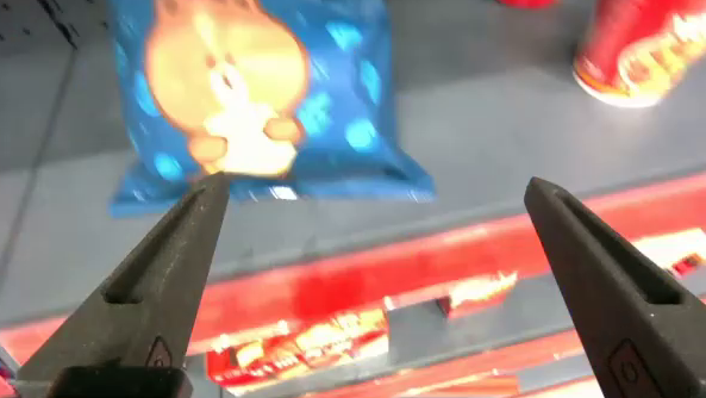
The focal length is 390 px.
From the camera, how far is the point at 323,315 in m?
0.25

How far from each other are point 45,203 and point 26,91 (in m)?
0.15

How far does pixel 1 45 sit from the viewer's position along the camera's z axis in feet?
1.24

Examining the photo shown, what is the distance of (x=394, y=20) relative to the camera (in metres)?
0.38

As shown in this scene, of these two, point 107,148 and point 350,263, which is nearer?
point 350,263

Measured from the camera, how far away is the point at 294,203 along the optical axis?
261mm

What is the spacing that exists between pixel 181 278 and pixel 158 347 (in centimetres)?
1.6

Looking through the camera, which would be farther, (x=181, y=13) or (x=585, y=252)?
(x=181, y=13)

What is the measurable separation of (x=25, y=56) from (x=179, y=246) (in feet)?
1.44

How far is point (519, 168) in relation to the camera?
261 millimetres

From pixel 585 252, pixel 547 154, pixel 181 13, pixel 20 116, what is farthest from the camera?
pixel 20 116

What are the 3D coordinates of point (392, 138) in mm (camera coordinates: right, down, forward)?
(27, -41, 268)

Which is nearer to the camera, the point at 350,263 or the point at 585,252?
the point at 585,252

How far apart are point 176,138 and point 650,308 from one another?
227mm

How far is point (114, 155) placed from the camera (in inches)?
11.79

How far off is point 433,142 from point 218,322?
7.37 inches

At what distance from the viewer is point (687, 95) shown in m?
0.29

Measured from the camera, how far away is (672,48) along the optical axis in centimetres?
24.5

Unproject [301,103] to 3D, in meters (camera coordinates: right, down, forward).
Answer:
(-0.030, -0.057, 0.234)

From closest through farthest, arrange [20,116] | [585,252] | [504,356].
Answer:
[585,252] → [20,116] → [504,356]

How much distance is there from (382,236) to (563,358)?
56.2 cm

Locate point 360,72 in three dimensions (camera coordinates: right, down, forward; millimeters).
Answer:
(5, -77, 238)

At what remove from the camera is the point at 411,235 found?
241 millimetres
